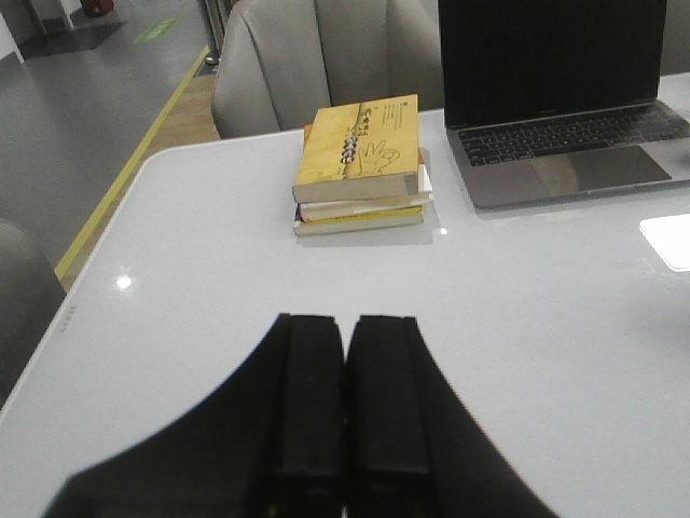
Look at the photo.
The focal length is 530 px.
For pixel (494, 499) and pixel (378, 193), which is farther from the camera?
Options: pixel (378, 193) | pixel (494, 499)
pixel (378, 193)
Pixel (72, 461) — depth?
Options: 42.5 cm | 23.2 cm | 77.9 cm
42.5 cm
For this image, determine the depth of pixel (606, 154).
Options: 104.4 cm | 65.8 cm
65.8 cm
